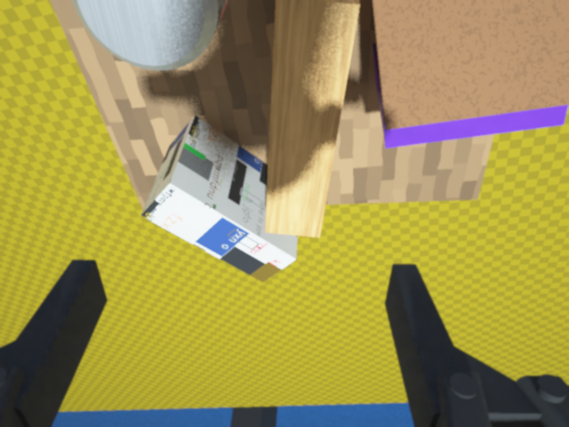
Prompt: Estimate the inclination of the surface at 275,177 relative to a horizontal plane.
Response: 0 deg

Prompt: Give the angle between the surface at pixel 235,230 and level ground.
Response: 1 deg

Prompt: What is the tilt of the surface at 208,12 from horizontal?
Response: 43 deg

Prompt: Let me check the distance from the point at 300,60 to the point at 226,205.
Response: 5.0 inches

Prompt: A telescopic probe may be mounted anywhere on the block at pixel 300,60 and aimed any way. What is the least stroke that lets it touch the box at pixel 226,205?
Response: 0.5 inches

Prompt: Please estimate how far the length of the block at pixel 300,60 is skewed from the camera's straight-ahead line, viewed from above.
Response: 0 deg

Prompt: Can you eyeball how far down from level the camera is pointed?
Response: 45 deg

